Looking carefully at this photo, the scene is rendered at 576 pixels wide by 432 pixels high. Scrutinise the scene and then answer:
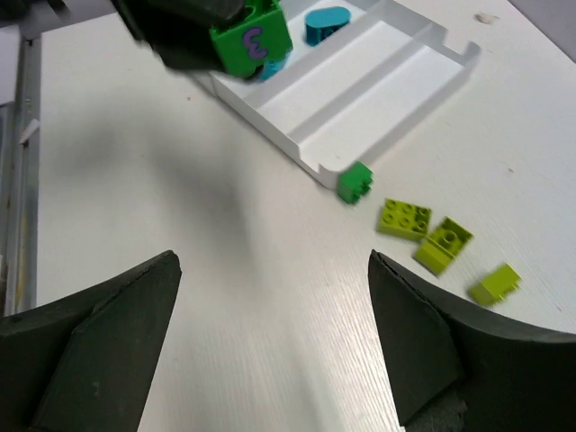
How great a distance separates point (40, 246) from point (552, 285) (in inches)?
21.00

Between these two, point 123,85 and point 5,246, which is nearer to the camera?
point 5,246

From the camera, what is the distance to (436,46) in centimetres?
47.1

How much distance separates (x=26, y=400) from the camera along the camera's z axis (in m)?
0.065

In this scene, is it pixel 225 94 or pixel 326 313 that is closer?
pixel 326 313

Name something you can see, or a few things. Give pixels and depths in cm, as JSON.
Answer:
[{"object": "white tray", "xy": [387, 85], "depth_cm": 45.5}, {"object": "loose green brick", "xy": [356, 183], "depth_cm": 36.0}, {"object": "table", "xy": [180, 206], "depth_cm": 40.3}]

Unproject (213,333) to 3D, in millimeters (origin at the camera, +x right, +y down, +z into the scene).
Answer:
(-71, 107, 335)

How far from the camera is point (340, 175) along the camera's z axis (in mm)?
367

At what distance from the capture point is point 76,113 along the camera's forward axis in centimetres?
48.7

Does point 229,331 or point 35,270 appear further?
point 35,270

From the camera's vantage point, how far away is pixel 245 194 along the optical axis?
0.402 metres

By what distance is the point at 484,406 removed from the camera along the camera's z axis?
6.6 cm

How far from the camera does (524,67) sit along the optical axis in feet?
1.488

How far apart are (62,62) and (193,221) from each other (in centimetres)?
37.9

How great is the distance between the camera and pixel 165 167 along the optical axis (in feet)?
1.409

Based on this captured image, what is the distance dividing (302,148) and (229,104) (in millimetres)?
123

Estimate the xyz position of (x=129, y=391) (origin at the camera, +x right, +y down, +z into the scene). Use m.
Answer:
(-0.047, 0.051, 0.104)
